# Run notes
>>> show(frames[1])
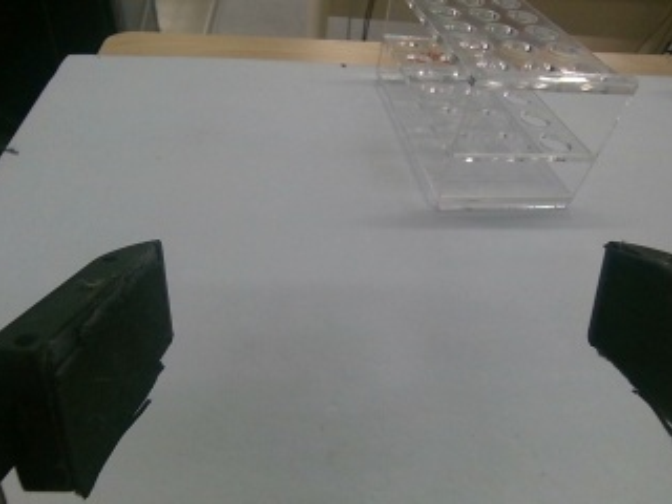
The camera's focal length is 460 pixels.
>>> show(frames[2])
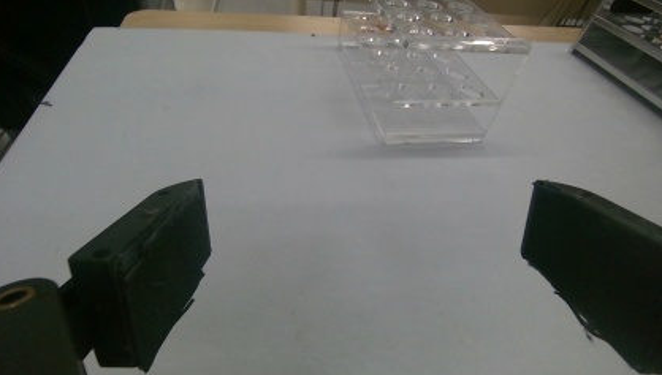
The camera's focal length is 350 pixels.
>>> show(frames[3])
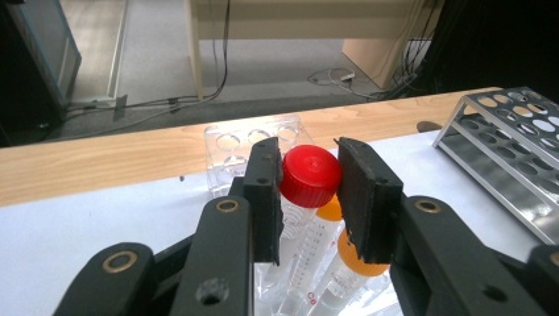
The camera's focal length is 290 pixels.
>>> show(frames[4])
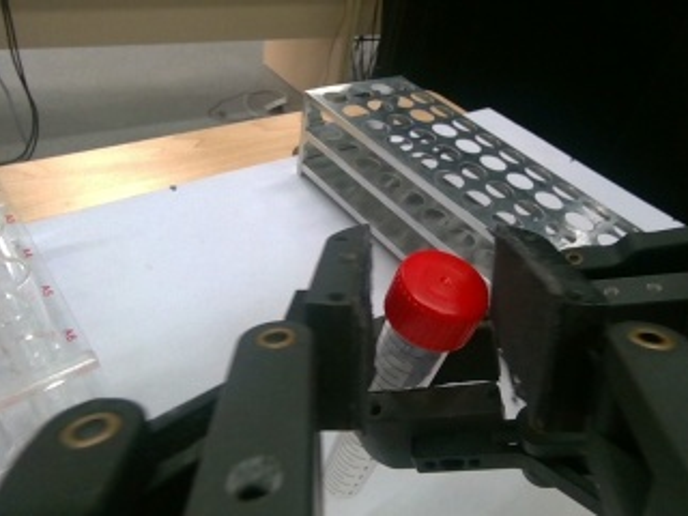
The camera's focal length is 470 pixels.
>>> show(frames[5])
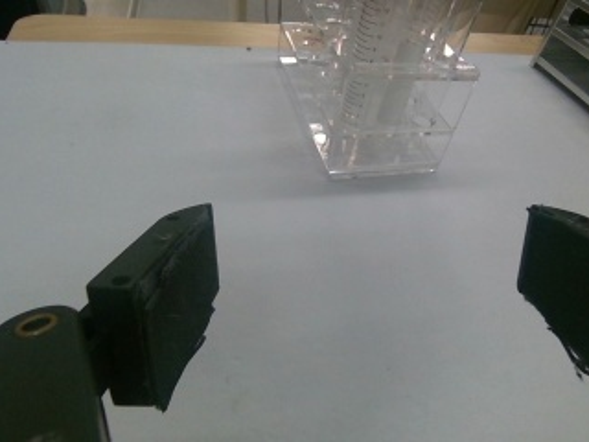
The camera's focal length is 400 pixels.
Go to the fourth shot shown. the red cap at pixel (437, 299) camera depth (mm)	98
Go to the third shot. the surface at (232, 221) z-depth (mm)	65
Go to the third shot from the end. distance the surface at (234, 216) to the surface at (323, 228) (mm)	49
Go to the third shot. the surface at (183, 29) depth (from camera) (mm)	2241
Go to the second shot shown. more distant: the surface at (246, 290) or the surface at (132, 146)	surface at (132, 146)
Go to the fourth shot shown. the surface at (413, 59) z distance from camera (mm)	1404
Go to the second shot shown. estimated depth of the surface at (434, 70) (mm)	215
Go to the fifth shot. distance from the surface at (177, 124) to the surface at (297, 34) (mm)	126
